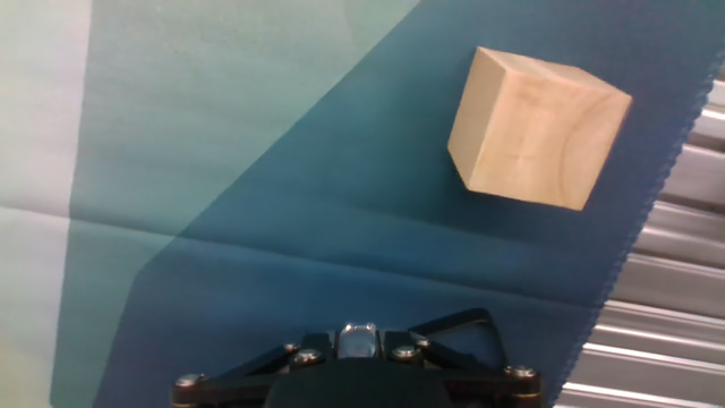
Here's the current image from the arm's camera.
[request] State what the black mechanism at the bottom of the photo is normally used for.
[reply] Gripping and picking up objects
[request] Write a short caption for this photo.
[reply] Wooden block near a robot gripper
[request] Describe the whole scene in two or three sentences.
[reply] A plain wooden block sits on a creased sheet or cloth patterned in blue, teal and pale green. Part of a black gripper with metal screws shows at the bottom edge. Ridged silvery metal is visible beyond the sheet's edge on the right.
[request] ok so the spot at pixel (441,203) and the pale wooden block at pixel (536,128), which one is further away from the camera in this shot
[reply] The spot at pixel (441,203)
